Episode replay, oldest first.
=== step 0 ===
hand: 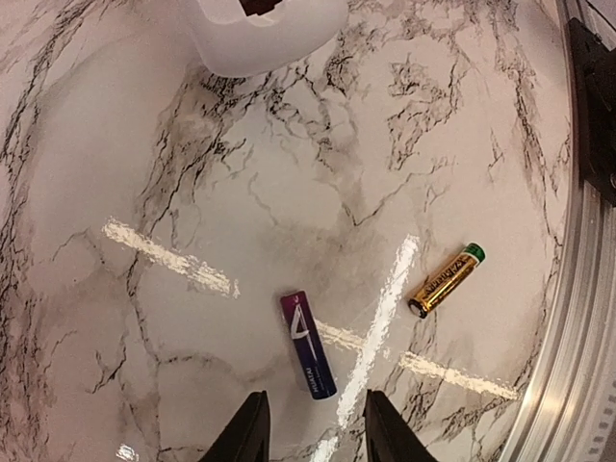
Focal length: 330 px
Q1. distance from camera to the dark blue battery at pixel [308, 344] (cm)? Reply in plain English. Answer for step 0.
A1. From the lens, the dark blue battery at pixel [308, 344] is about 11.6 cm away.

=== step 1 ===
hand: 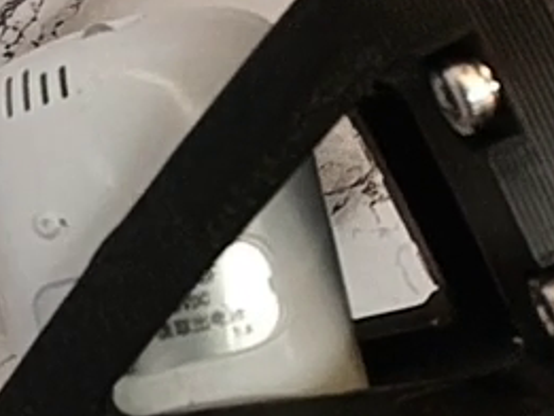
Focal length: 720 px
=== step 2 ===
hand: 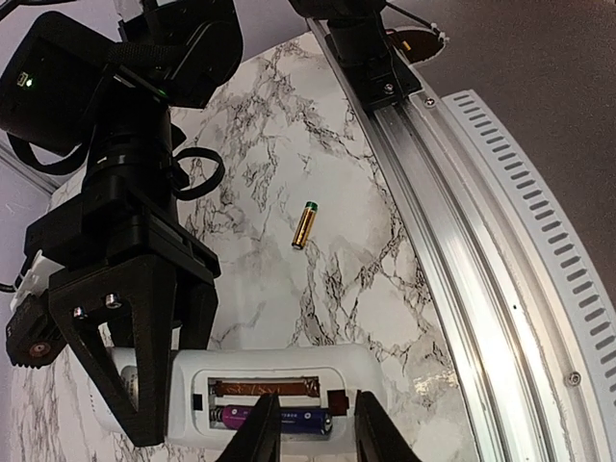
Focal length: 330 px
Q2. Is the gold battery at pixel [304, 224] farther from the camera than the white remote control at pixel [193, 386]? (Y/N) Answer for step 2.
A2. Y

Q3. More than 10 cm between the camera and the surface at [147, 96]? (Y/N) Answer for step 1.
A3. N

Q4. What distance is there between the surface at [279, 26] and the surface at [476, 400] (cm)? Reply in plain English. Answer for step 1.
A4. A string stretched from the surface at [279, 26] to the surface at [476, 400] would measure 4.2 cm.

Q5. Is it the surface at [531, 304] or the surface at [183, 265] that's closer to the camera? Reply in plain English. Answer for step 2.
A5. Comparing how far the surface at [531, 304] and the surface at [183, 265] are from the camera, the nearer is the surface at [183, 265].

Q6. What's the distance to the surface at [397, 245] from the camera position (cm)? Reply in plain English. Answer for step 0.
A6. The range from the camera to the surface at [397, 245] is 13.8 cm.

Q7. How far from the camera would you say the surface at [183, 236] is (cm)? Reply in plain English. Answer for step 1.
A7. Along the camera's viewing axis, the surface at [183, 236] is 6.9 cm out.

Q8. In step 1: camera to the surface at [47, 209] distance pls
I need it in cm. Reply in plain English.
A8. From the lens, the surface at [47, 209] is about 7.9 cm away.

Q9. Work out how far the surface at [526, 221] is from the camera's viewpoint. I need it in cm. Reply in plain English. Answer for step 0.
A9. The distance from the camera to the surface at [526, 221] is 15.3 cm.

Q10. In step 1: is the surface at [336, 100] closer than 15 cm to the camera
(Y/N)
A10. Y

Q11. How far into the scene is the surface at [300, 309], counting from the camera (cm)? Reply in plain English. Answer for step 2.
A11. In camera coordinates, the surface at [300, 309] has a depth of 25.2 cm.

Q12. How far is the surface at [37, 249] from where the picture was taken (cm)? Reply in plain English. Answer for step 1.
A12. The photo places the surface at [37, 249] at a depth of 7.9 cm.

